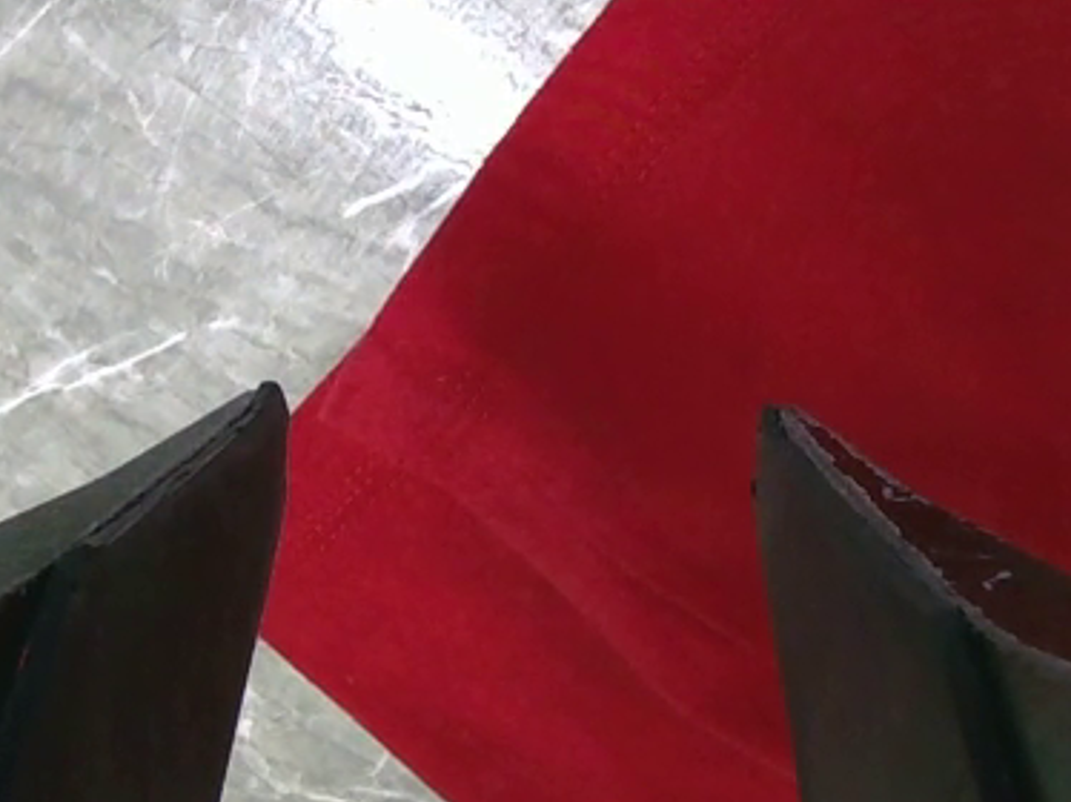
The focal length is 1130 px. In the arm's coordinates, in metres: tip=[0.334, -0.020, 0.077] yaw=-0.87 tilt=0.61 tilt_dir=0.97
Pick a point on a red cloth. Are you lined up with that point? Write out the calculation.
Red cloth: pixel (932, 156)
Going straight down, the gripper lands at: (599, 285)
Error right in the picture ≈ 0.057 m
Error up in the picture ≈ 0.028 m
Picture right, in the arm's axes = (cos(yaw), sin(yaw)) = (cos(-0.87), sin(-0.87)) = (0.645, -0.764)
Picture up, in the arm's axes = (-sin(yaw), cos(yaw)) = (0.764, 0.645)
Move = error right × picture right + error up × picture up = 0.057 × (0.645, -0.764) + 0.028 × (0.764, 0.645) = (0.058, -0.025) m
Target = tip + move = (0.334, -0.020) + (0.058, -0.025) = (0.392, -0.045) m
Distance to move = √(0.058² + (-0.025)²) = 0.063 m
Lined up (within 0.02 m)? 0.063 ≥ 0.02, so no
